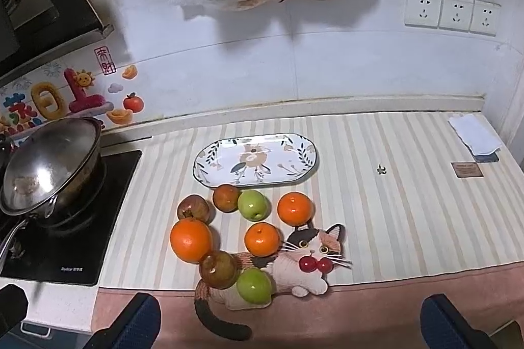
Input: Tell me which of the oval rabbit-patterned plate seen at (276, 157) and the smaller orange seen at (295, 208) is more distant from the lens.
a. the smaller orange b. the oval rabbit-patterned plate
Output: b
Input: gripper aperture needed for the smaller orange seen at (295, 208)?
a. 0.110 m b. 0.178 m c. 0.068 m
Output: c
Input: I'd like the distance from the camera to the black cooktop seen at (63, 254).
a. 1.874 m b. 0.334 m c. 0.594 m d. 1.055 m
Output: c
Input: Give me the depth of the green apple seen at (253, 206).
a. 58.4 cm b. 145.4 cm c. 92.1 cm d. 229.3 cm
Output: a
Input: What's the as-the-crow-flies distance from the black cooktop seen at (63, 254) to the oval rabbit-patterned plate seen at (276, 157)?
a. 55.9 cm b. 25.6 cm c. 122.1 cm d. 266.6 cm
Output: a
